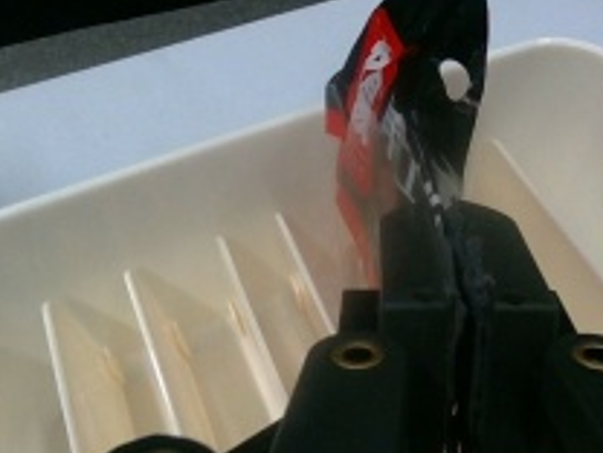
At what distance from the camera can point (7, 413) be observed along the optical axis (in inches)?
8.80

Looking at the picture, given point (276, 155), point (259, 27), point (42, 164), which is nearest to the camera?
point (276, 155)

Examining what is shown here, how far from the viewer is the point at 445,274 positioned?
0.278 feet

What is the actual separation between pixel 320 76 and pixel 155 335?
184 mm

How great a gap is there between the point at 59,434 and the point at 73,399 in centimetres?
5.2

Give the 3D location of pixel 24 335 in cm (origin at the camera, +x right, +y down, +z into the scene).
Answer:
(-8.7, 3.4, 21.1)

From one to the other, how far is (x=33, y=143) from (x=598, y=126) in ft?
0.851

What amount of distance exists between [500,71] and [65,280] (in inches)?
6.07

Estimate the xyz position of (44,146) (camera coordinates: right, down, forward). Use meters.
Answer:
(-0.123, -0.039, 0.323)

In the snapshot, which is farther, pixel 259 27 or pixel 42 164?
pixel 259 27

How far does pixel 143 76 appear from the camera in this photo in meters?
0.348

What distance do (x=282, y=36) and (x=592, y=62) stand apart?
20.0cm

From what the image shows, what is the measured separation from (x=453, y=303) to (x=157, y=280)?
0.152 metres

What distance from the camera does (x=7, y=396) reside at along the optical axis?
22.1 centimetres

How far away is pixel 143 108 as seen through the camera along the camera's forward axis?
13.13 inches

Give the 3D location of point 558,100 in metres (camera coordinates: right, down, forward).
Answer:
(0.092, -0.045, 0.217)

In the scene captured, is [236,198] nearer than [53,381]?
Yes

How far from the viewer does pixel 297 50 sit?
35.3 cm

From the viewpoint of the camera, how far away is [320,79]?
0.338 metres

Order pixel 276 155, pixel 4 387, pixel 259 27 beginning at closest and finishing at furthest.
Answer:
pixel 276 155, pixel 4 387, pixel 259 27

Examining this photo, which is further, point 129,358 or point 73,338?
point 129,358

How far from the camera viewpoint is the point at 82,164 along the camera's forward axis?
314 millimetres

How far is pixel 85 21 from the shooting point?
3.919 feet
